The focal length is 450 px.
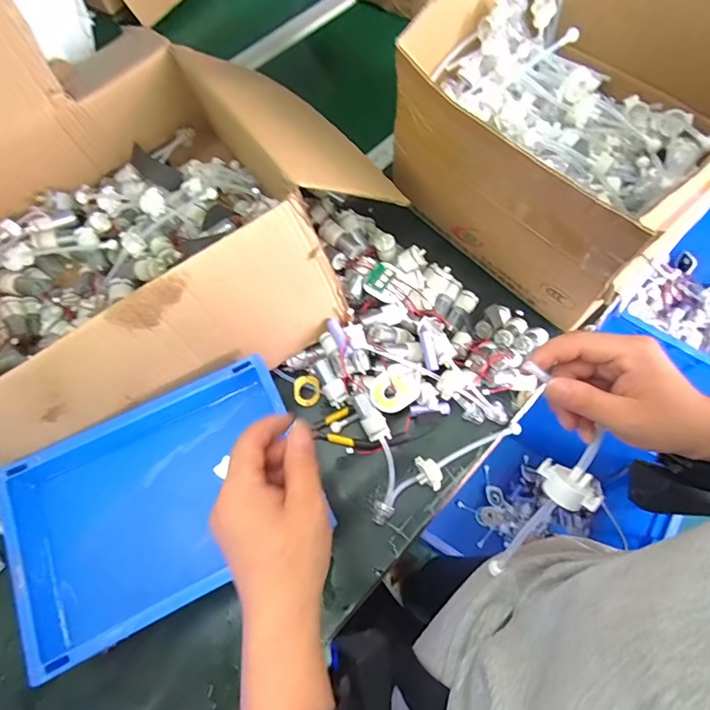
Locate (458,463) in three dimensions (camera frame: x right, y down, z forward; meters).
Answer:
(0.129, 0.135, 0.566)

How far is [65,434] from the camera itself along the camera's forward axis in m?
0.500

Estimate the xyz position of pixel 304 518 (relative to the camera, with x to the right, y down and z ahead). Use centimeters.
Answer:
(-2.7, 8.8, 24.3)

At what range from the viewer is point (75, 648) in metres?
0.435

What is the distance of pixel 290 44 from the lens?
1.108 meters

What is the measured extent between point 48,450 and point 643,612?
55.5cm

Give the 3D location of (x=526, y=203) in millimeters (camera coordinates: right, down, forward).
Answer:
(178, -157, 471)

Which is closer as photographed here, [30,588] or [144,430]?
[30,588]

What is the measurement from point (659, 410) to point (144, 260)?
562 mm

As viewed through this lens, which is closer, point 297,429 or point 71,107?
point 297,429

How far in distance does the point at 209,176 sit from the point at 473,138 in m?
0.383

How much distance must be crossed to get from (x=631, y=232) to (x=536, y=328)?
21.7 cm

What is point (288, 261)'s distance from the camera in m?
0.510

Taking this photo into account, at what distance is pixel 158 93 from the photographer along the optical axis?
0.670 metres

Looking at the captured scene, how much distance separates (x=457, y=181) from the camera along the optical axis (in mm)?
540

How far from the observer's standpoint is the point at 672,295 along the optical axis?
1.253m

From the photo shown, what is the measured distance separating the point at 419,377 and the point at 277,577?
0.369 meters

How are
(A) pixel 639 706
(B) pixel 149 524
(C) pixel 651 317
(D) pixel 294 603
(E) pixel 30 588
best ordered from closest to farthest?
(A) pixel 639 706 < (D) pixel 294 603 < (E) pixel 30 588 < (B) pixel 149 524 < (C) pixel 651 317

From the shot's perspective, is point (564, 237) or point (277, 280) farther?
point (277, 280)

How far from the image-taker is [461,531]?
1264mm

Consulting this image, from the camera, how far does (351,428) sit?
579 millimetres

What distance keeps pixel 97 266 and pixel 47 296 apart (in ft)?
0.271

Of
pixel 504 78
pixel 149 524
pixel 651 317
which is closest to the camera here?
pixel 149 524
